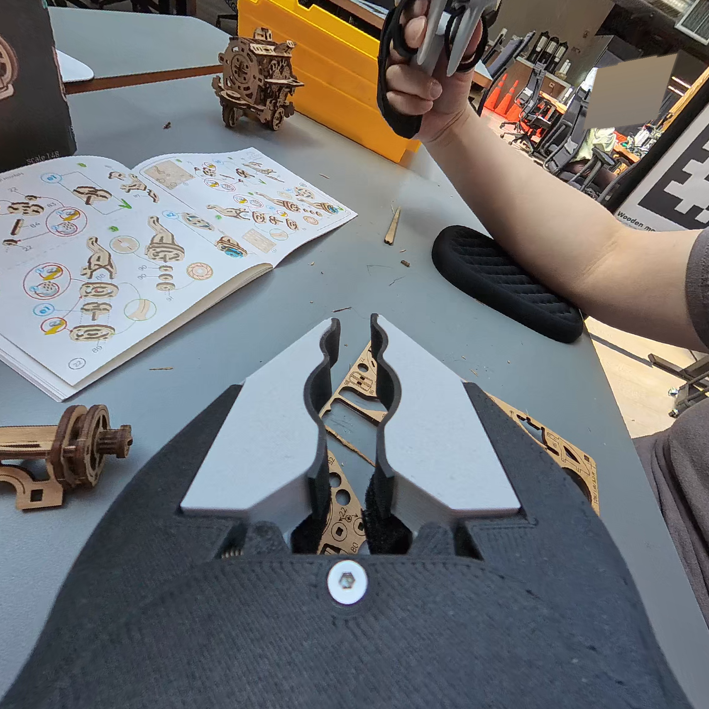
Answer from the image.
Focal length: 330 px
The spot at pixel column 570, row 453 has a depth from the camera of 233 millimetres.
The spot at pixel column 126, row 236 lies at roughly 202 millimetres from the camera.
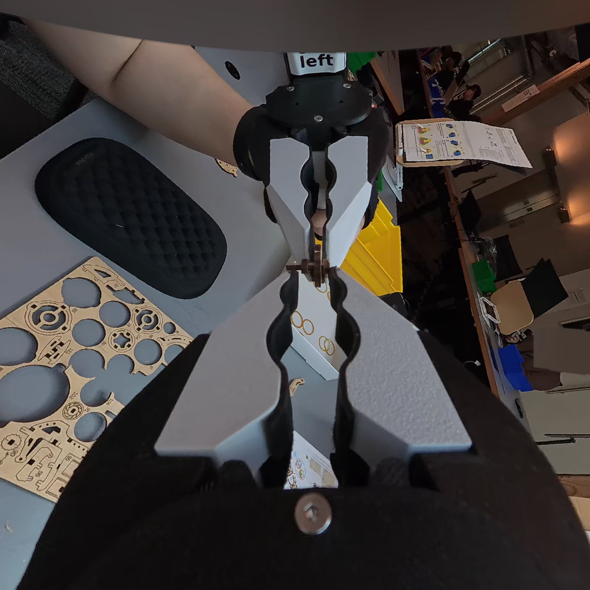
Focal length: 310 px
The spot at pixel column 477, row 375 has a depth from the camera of 1695 millimetres.
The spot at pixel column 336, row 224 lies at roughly 162 millimetres from the camera.
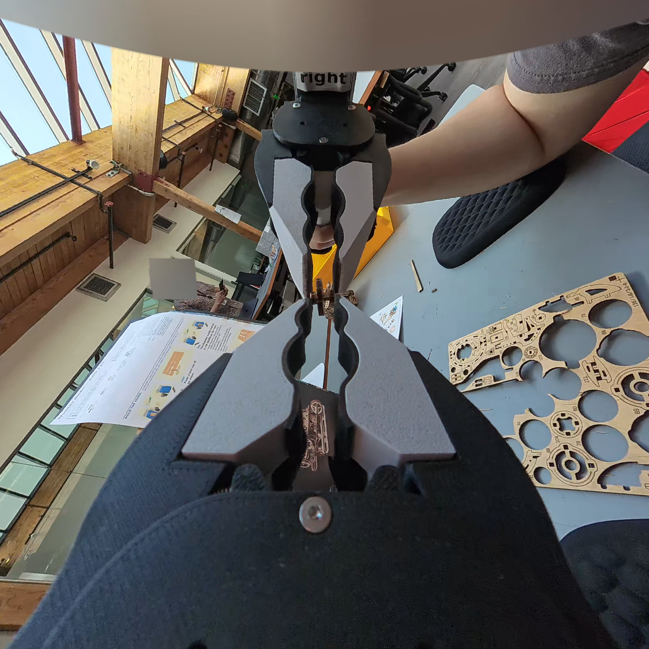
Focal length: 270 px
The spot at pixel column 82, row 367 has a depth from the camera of 3595 millimetres.
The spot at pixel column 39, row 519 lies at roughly 3140 millimetres from the camera.
